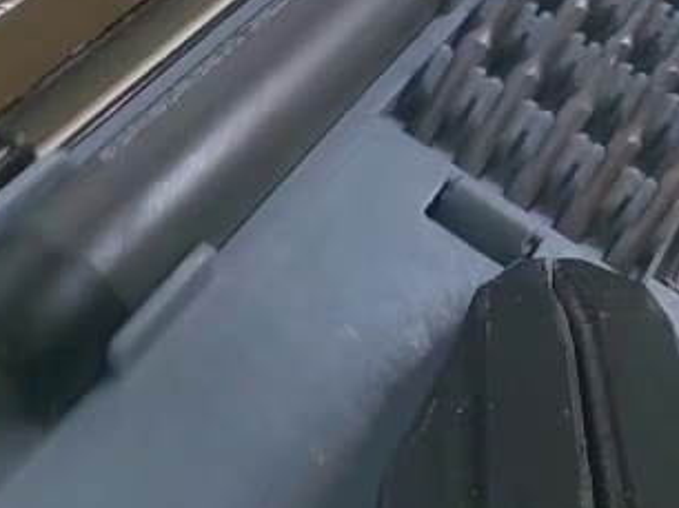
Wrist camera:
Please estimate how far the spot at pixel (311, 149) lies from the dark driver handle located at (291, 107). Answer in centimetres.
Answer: The distance is about 0.6 centimetres.
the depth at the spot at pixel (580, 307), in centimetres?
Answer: 8.2 centimetres or so.
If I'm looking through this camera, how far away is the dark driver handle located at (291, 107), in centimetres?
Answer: Close to 11.0 centimetres.
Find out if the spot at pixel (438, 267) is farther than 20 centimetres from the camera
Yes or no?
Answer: No
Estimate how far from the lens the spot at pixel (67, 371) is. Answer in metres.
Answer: About 0.092 metres from the camera.
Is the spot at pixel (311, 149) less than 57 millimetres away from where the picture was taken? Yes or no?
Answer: No
